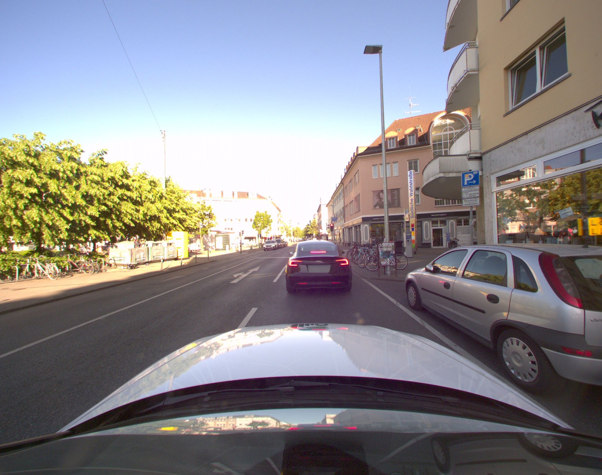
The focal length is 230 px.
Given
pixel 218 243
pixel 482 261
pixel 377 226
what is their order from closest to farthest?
1. pixel 482 261
2. pixel 377 226
3. pixel 218 243

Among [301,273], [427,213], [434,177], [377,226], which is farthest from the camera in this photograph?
[377,226]

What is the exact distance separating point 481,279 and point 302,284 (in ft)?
12.5

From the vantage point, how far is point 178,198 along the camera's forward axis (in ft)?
68.6

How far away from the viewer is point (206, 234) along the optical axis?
115 feet

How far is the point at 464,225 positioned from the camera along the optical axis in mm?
23330

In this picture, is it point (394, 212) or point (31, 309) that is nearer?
point (31, 309)

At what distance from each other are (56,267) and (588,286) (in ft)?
52.7

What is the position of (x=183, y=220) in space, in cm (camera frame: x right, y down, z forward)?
(-1086, -158, 2152)

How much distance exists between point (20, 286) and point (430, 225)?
2939 centimetres

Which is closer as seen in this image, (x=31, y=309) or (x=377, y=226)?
(x=31, y=309)

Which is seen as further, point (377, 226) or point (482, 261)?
point (377, 226)

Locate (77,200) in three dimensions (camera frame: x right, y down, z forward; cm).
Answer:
(-1128, -185, 1186)

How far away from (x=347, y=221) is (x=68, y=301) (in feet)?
110

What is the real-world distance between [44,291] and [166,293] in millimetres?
4859

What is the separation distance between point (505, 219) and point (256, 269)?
10253 millimetres

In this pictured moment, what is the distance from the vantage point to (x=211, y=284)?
27.0 ft

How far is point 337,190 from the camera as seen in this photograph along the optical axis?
4557 centimetres

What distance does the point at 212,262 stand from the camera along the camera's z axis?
58.4 ft

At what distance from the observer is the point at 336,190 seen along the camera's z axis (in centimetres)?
4690

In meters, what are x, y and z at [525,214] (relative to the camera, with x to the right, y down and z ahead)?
(8.08, -0.81, 8.01)

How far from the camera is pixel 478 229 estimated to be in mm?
10566

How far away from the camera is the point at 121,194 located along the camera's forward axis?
48.0 ft
